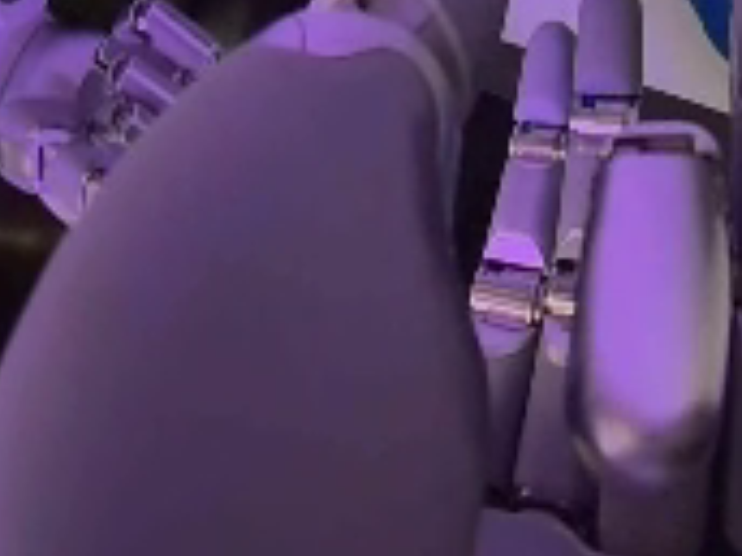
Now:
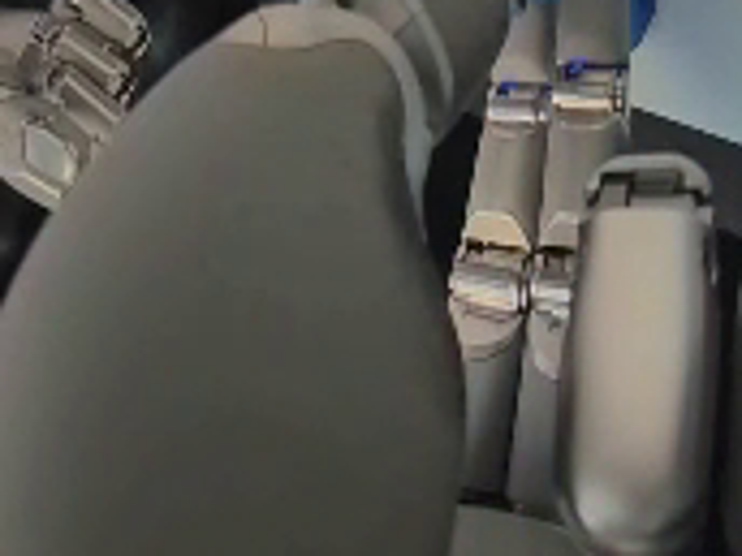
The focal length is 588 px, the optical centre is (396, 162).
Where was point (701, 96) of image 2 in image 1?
out of view
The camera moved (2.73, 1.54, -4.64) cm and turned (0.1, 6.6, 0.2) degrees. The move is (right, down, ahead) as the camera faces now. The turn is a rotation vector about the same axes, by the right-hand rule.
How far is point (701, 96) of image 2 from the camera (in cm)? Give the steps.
Match in image 1: out of view, so can't triangulate
Estimated depth ≈ 20.9 cm
